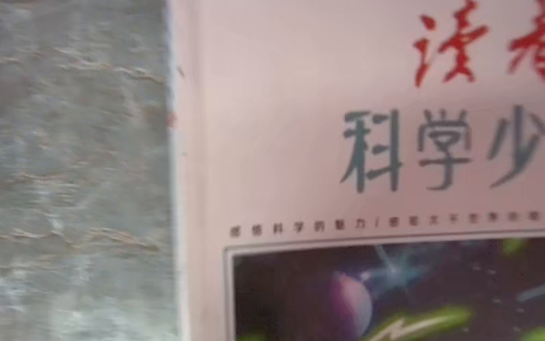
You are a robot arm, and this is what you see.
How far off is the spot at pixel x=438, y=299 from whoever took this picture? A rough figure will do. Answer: About 0.15 metres
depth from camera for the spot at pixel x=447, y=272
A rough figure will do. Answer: About 0.15 metres
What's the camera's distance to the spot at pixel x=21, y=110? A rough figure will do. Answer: About 0.17 metres
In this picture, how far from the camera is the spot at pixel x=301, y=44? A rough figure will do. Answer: About 0.16 metres
